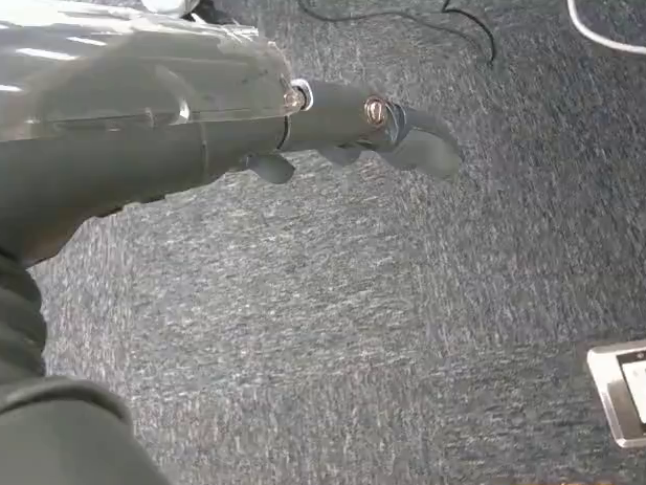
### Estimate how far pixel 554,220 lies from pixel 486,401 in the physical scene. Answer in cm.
approx 25.0 cm

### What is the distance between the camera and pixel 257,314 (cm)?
About 68.1 cm from the camera.

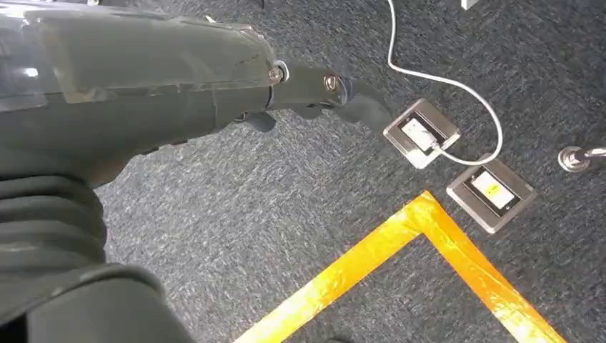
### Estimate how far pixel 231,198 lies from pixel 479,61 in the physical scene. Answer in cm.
approx 58.5 cm

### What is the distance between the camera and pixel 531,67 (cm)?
About 56.7 cm from the camera.

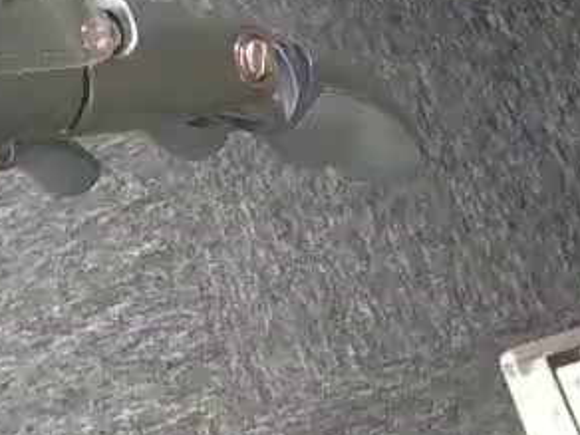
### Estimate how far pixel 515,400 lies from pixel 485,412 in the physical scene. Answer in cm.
approx 2.1 cm

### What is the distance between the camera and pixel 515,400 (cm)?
About 59.3 cm from the camera.

